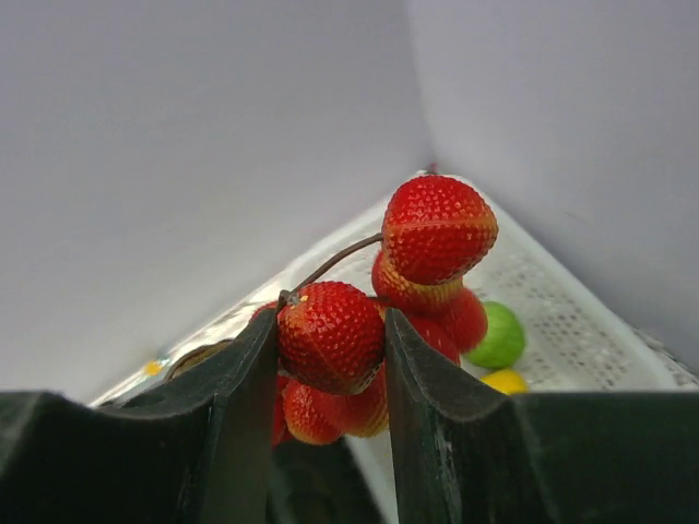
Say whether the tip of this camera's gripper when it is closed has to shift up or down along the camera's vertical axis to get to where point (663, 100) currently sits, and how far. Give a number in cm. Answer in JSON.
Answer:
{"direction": "up", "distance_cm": 13.8}

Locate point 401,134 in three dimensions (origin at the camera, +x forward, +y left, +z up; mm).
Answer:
(639, -73, 193)

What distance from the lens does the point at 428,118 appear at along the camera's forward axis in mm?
637

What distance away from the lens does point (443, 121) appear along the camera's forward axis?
598 mm

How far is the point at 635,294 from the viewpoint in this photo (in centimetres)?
46.9

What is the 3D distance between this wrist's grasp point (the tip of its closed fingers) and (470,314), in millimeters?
80

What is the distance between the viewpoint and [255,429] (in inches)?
3.74

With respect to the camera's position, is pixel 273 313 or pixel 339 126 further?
pixel 339 126

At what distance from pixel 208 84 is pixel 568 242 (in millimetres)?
452

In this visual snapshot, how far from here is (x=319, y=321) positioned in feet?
0.43

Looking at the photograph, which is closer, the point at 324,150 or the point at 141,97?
the point at 141,97

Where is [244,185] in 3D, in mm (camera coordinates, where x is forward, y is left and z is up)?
(546, 138, 101)

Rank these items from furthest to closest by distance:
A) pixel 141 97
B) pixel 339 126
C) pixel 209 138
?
pixel 339 126 > pixel 209 138 > pixel 141 97

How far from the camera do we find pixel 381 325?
0.14 metres

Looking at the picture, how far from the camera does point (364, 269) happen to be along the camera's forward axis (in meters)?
0.58

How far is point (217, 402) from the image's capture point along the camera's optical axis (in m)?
0.07

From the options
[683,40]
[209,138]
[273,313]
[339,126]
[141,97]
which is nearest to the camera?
[273,313]

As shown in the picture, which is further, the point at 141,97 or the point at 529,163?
the point at 529,163

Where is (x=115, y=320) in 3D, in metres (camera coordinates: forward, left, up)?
(0.571, 0.318, -0.075)

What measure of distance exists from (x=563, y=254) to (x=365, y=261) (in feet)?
0.83

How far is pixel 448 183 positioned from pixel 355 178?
49.6 centimetres

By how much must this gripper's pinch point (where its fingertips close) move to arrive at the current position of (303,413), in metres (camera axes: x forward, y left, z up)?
(0.038, 0.016, -0.045)

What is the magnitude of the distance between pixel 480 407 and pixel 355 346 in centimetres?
6.7

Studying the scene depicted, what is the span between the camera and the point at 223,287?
641 mm

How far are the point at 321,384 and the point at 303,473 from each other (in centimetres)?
21.3

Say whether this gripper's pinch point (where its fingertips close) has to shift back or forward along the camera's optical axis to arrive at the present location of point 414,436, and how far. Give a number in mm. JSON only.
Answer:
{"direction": "back", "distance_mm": 74}

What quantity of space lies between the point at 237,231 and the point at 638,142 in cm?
46.4
